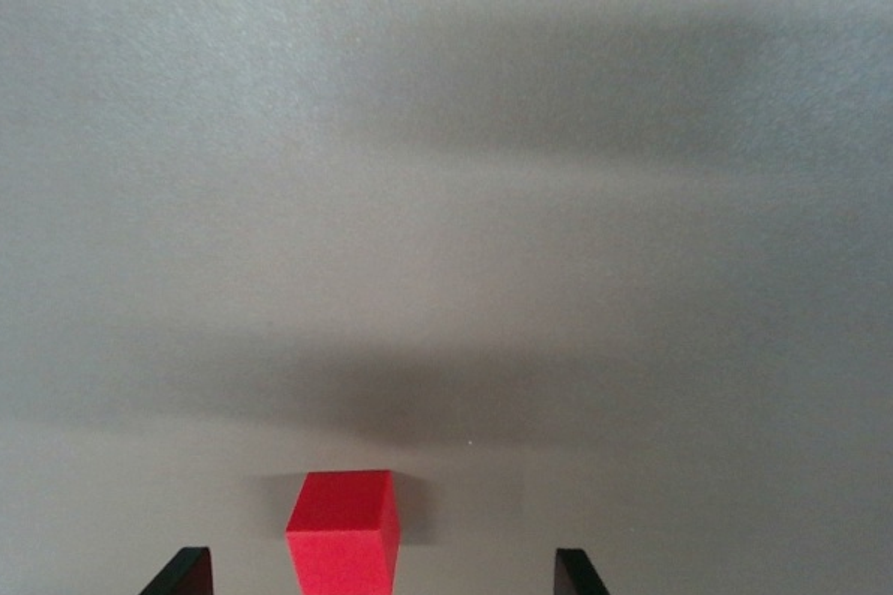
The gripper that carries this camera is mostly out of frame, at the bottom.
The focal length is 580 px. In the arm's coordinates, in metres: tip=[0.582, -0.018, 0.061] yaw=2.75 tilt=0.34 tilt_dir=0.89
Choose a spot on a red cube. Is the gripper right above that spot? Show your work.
Red cube: at (345, 523)
Going straight down, the gripper lands at: (410, 460)
Offset right in the image ≈ -0.019 m
Offset up in the image ≈ -0.008 m
Image right, in the arm's axes = (cos(yaw), sin(yaw)) = (cos(2.75), sin(2.75)) = (-0.924, 0.382)
Image up, in the arm's axes = (-sin(yaw), cos(yaw)) = (-0.382, -0.924)
Move = offset right · image right + offset up · image up = -0.019 · (-0.924, 0.382) + (-0.008) · (-0.382, -0.924) = (0.021, 0.000) m
New position = tip + move = (0.582, -0.018) + (0.021, 0.000) = (0.603, -0.018) m
Distance to move = √(0.021² + 0.000²) = 0.021 m
Lined up (within 0.02 m)? 0.021 ≥ 0.02, so no
